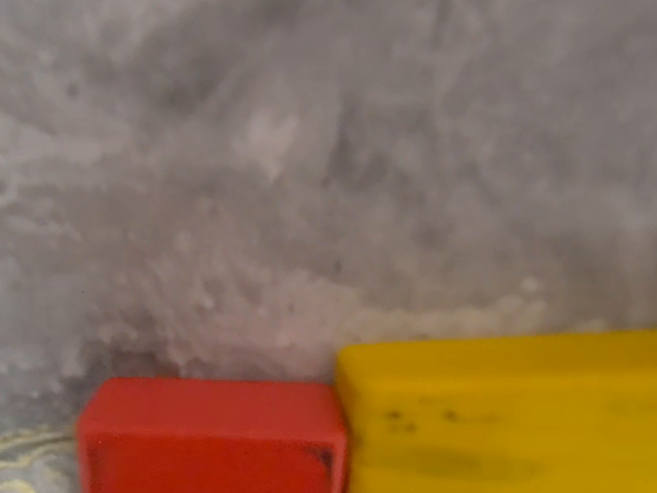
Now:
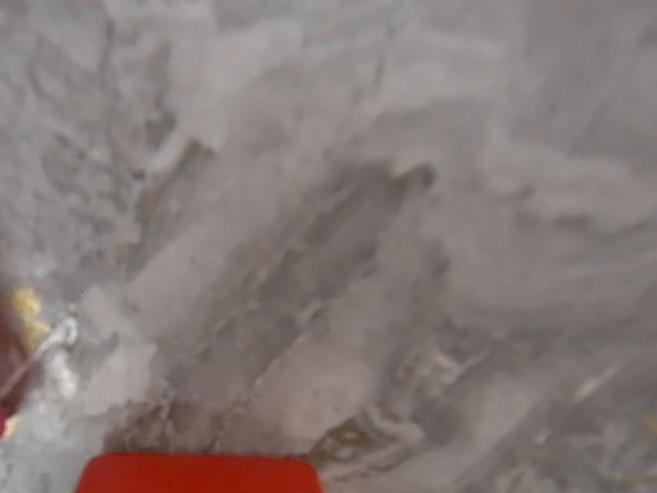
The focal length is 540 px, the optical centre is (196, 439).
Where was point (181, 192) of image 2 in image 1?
out of view
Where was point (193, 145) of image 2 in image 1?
out of view
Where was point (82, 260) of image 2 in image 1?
out of view
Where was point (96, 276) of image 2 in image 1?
out of view
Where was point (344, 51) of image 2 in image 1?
out of view
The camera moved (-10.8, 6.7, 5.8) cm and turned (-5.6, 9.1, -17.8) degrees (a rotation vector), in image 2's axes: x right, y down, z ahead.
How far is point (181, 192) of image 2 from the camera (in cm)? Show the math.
Match in image 1: out of view, so can't triangulate
Estimated depth ≈ 5.5 cm
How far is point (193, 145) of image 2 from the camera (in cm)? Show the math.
Match in image 1: out of view, so can't triangulate
Estimated depth ≈ 5.3 cm
